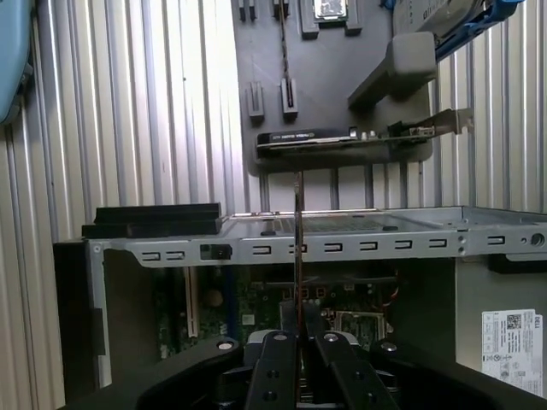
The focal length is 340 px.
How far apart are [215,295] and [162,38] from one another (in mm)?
284

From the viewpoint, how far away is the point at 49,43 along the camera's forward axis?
36.1 centimetres

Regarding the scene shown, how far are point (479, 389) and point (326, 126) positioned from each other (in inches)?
12.26

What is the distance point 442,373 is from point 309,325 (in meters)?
0.052

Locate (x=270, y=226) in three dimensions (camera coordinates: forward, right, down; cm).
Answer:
(26.3, -0.3, 1.4)

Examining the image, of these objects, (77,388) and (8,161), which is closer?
(77,388)

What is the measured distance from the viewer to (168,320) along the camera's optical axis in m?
0.369

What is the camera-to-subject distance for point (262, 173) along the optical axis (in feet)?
1.224

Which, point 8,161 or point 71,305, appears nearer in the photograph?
point 71,305

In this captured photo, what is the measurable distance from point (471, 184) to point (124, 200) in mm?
391

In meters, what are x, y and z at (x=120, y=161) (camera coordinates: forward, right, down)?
(0.370, -0.169, -0.052)

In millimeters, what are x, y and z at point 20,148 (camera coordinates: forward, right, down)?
(368, -280, -67)

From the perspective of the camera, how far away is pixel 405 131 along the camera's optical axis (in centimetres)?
33.4

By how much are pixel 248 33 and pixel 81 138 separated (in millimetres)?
215

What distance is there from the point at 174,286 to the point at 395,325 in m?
0.236

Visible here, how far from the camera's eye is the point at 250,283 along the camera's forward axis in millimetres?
370

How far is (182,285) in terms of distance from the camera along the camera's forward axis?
36.6cm

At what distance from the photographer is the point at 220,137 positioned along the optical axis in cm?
37.0

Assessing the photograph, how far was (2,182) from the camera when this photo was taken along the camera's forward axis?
37.1 cm

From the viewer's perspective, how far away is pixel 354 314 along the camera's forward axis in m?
0.362
